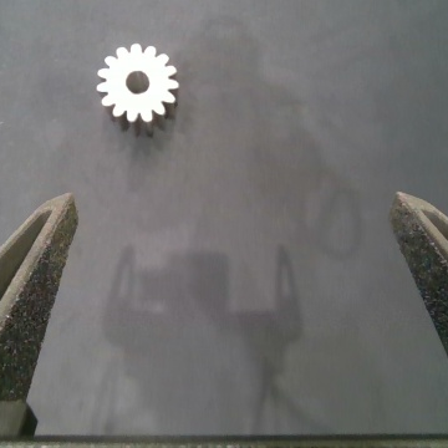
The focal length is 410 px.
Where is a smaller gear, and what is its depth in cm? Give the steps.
Position in the image: (138, 86)
Endpoints: (113, 56), (167, 118)
Apparent size = sqrt((167 - 113)^2 + (118 - 56)^2) = 82 px
Actual size ≈ 5.3 cm
Distance = focal length * actual size / apparent size = 410 * 5.3 / 82 = 26.5 cm
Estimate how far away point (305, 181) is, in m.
0.287
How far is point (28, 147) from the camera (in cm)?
28.0
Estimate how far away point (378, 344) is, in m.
0.283
